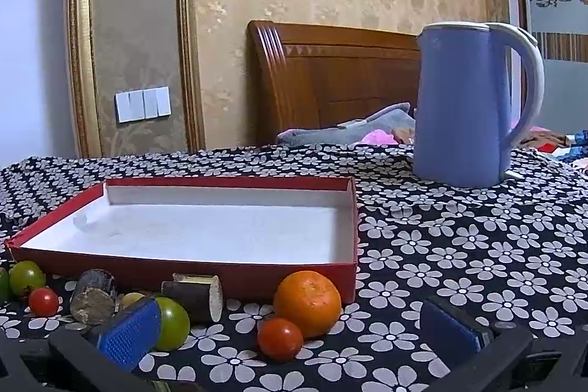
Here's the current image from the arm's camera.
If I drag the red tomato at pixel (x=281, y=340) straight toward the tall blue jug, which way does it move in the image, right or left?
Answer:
Right.
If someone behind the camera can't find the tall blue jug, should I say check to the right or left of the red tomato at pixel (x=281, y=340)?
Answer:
Right.
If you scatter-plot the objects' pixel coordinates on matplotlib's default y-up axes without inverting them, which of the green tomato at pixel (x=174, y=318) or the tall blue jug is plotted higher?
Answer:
The green tomato.
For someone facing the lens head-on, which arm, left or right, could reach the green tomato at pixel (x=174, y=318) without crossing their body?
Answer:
Right.
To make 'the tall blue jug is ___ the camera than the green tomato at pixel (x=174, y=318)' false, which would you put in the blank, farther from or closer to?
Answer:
Closer to.
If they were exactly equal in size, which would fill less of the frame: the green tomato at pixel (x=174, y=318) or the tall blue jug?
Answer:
The tall blue jug.
